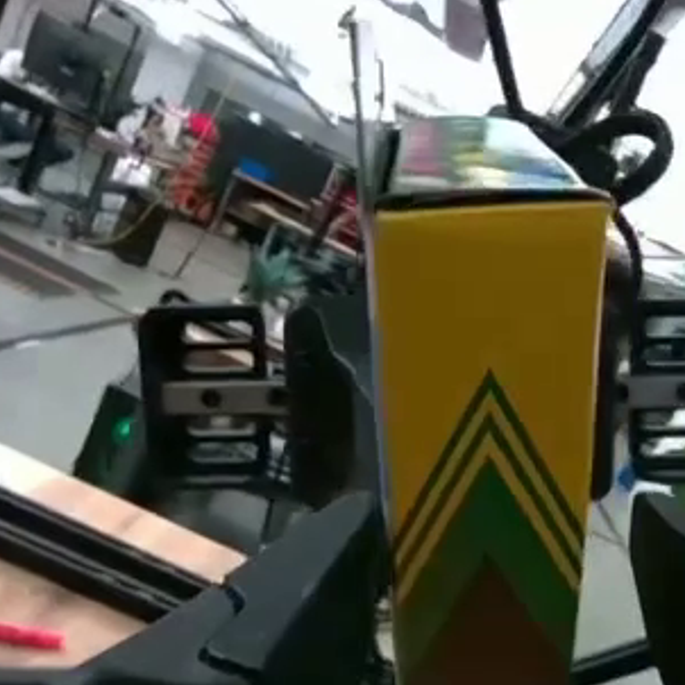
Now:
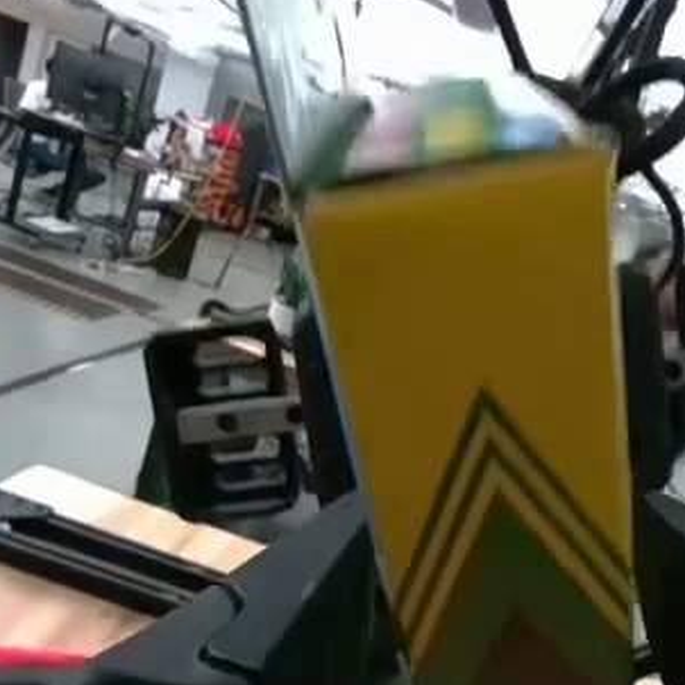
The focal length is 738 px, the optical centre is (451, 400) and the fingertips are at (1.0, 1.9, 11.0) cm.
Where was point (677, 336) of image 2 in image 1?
[628, 363]
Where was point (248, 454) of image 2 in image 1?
[222, 432]
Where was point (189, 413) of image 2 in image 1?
[174, 386]
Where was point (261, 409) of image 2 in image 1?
[244, 389]
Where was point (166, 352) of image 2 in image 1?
[159, 325]
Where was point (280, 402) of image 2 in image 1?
[262, 384]
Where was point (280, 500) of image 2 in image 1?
[249, 476]
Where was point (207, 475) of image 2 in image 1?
[181, 447]
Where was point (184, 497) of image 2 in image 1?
[160, 465]
